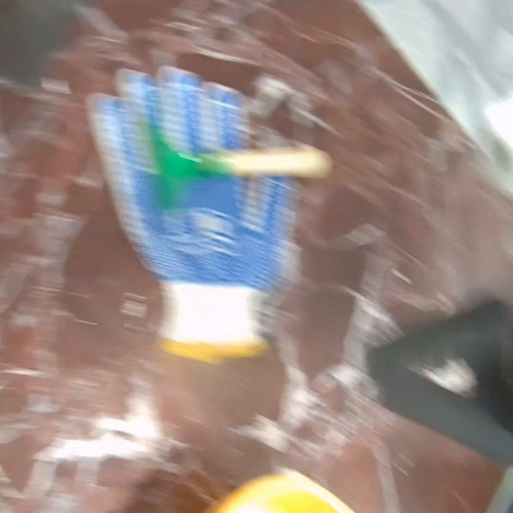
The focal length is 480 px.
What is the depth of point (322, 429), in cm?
36.6
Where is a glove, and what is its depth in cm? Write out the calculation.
Location: (211, 245)
Endpoints: (160, 71), (257, 354)
Span in the image = √((257 - 160)² + (354 - 71)²) = 299 px
Physical span ≈ 23.0 cm
Depth = focal length × physical span / span in the image = 480 × 23.0 / 299 = 36.9 cm
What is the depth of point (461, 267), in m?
0.47
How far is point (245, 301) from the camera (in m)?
0.36
